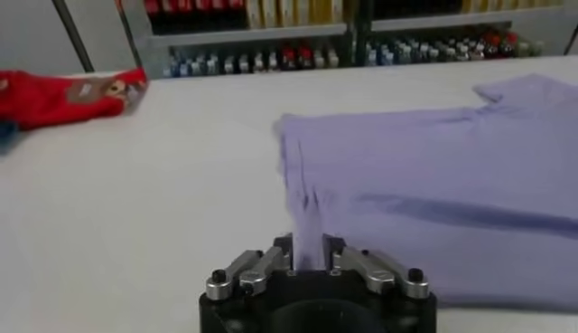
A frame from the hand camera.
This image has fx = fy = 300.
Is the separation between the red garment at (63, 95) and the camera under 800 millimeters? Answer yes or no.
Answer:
yes
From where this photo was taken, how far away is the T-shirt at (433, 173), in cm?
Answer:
Its depth is about 37 centimeters.
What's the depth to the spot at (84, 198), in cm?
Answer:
Somewhere near 37 centimeters.
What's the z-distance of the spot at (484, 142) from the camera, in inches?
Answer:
The camera is 16 inches from the spot at (484, 142).
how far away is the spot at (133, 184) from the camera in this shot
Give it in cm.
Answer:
39 centimeters, roughly.
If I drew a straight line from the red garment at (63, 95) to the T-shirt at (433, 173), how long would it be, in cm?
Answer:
They're about 67 centimeters apart.
